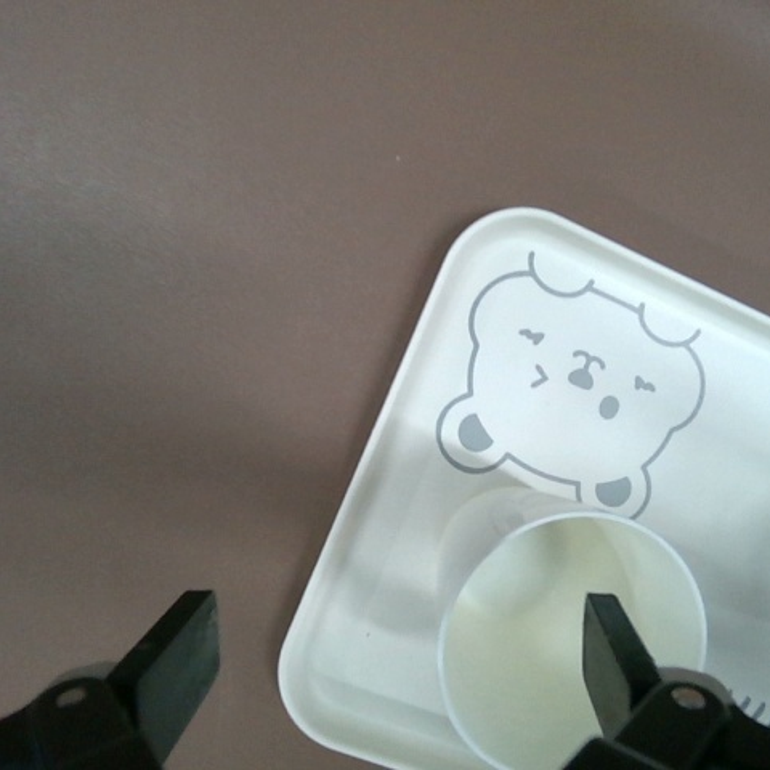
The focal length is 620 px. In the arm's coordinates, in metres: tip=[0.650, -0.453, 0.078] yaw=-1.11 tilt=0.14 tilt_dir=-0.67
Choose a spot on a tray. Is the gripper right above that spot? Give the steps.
Tray: pixel (571, 369)
Spot straight below the gripper: (389, 546)
Gap right in the image ~ 0.074 m
Gap up in the image ~ 0.067 m
Image right, in the arm's axes = (cos(yaw), sin(yaw)) = (cos(-1.11), sin(-1.11)) = (0.445, -0.896)
Image up, in the arm's axes = (-sin(yaw), cos(yaw)) = (0.896, 0.445)
Move = gap right * image right + gap up * image up = 0.074 * (0.445, -0.896) + 0.067 * (0.896, 0.445) = (0.093, -0.036) m
Goal = tip + move = (0.650, -0.453) + (0.093, -0.036) = (0.743, -0.489) m
Distance to move = sqrt(0.093**2 + (-0.036)**2) = 0.100 m
Lined up (within 0.02 m)? 0.100 >= 0.02, so no
